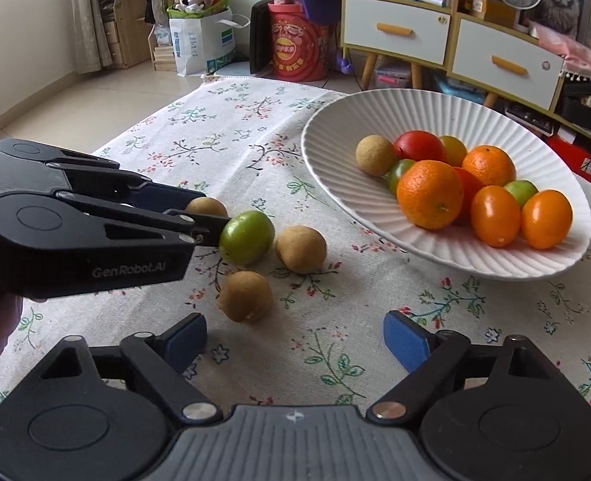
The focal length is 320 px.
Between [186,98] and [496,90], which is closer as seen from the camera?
[186,98]

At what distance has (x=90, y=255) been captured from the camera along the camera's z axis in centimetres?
8.5

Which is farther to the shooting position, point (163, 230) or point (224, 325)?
point (224, 325)

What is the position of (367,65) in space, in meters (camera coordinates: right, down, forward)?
(0.261, -0.631, 1.017)

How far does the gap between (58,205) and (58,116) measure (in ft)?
5.60

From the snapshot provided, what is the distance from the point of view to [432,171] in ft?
0.49

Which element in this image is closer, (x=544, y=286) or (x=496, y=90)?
(x=544, y=286)

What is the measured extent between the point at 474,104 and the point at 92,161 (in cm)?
30.4

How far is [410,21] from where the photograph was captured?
79.7 cm

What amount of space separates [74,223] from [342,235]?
0.464ft

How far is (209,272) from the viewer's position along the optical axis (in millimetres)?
178

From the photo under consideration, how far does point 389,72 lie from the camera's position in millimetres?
1004

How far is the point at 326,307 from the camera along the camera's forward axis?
162 millimetres

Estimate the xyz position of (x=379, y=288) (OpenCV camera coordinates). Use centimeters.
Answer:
(4.4, 2.5, 16.5)

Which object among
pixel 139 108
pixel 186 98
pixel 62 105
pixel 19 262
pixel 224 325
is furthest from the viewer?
pixel 62 105

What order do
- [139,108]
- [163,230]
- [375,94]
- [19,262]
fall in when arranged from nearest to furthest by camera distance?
[19,262]
[163,230]
[375,94]
[139,108]

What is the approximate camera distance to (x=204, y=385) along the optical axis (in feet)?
0.44

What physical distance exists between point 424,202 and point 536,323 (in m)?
0.10

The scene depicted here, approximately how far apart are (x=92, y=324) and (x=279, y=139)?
0.659ft

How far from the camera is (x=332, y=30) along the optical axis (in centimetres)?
110.8

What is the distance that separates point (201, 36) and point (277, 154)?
4.315 feet

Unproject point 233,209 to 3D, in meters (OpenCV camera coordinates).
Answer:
(-0.042, -0.021, 0.213)

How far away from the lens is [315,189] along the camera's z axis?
0.735ft
